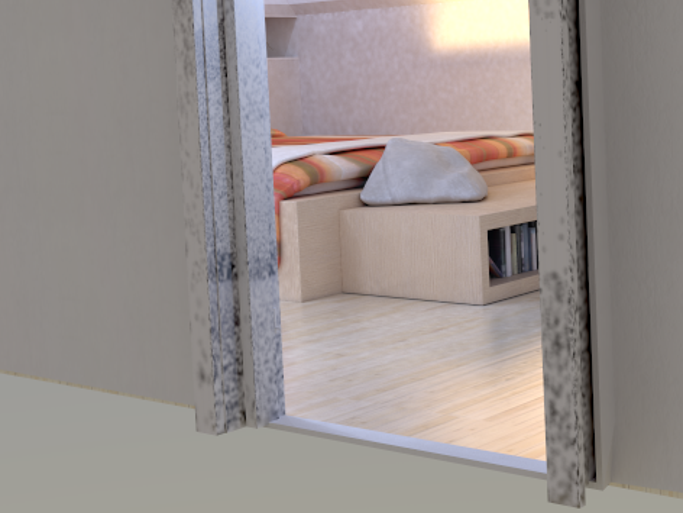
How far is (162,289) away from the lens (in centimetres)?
329

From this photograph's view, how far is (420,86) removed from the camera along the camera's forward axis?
26.5ft

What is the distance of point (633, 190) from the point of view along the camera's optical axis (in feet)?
7.63

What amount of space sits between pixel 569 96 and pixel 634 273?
1.22 ft

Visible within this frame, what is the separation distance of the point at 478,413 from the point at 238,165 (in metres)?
0.78

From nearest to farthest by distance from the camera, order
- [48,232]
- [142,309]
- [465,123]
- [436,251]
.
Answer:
[142,309] < [48,232] < [436,251] < [465,123]

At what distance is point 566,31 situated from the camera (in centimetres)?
219

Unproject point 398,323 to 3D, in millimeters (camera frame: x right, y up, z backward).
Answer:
(183, -212, -4099)

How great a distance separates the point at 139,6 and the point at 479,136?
271 cm

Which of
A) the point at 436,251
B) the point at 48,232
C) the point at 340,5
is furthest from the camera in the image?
the point at 340,5

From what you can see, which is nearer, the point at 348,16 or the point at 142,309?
the point at 142,309

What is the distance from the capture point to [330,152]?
201 inches

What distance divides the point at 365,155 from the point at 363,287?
0.61 meters

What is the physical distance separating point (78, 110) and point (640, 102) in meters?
1.68

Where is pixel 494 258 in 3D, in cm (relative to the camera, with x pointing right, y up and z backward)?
(54, -1, -455)

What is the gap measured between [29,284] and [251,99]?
110cm

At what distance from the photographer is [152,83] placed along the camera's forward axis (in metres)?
3.21

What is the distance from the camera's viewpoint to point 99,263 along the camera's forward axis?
345 centimetres

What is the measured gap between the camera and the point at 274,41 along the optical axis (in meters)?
8.92

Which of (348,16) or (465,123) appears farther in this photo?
(348,16)

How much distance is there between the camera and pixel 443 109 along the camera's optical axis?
7.98 metres

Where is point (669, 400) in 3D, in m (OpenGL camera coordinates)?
(0.60, -0.27, -2.34)

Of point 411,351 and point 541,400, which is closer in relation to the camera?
point 541,400
